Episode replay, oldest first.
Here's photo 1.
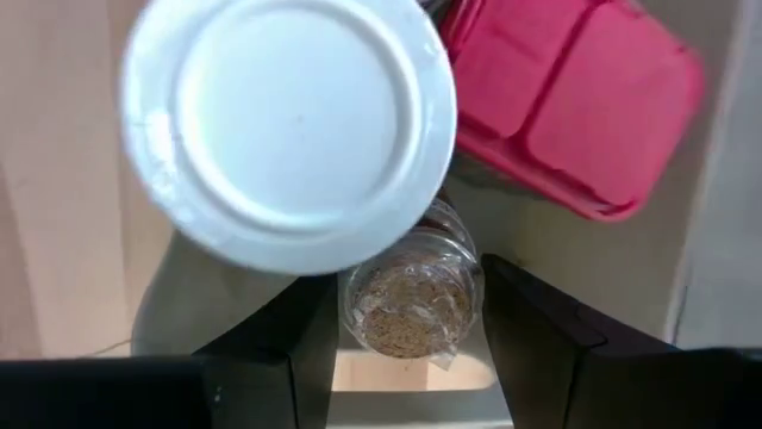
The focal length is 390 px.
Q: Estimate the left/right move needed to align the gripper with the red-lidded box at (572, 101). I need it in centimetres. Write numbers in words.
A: three centimetres right
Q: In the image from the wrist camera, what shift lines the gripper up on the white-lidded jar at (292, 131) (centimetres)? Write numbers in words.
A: two centimetres left; five centimetres up
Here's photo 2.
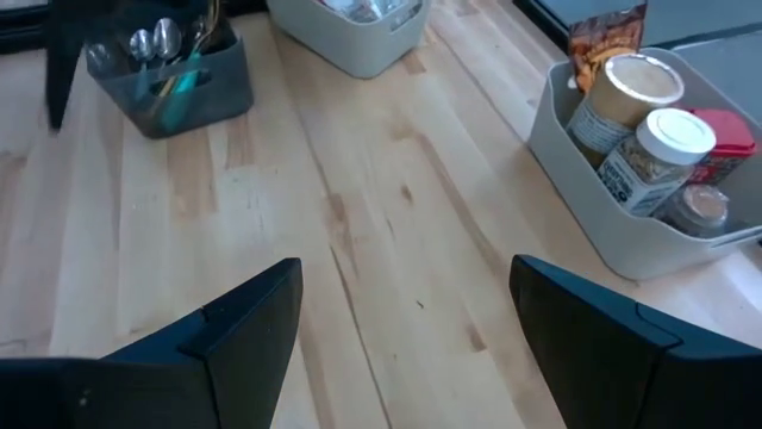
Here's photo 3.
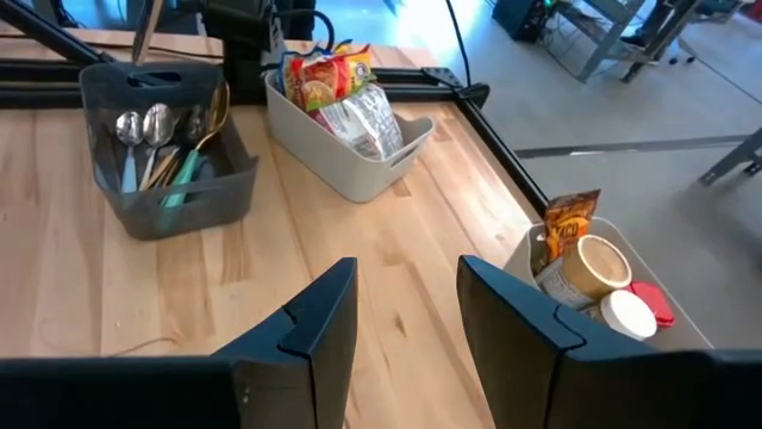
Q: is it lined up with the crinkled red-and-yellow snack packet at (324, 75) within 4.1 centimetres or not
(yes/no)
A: no
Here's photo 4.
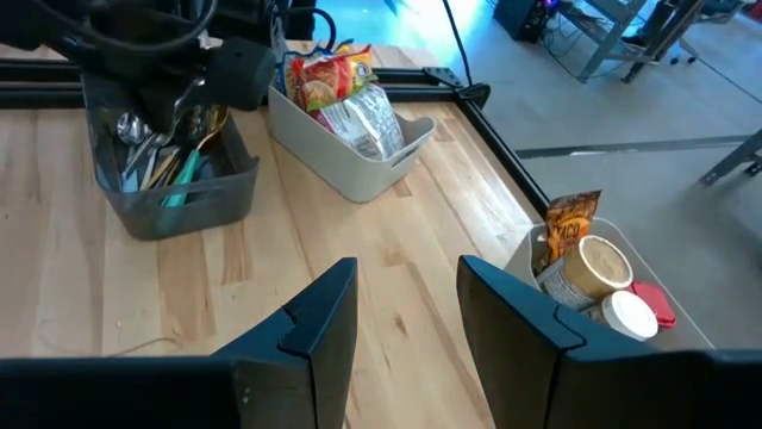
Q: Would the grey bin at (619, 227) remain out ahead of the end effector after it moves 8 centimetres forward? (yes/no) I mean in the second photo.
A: yes
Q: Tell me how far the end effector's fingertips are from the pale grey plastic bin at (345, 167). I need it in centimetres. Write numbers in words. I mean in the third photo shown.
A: thirty-five centimetres
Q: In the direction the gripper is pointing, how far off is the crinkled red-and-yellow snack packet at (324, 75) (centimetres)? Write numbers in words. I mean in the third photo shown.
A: forty centimetres
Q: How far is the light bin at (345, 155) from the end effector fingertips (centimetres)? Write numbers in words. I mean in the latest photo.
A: thirty-four centimetres
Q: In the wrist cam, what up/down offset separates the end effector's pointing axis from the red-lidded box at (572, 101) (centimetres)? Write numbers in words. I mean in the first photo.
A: five centimetres up
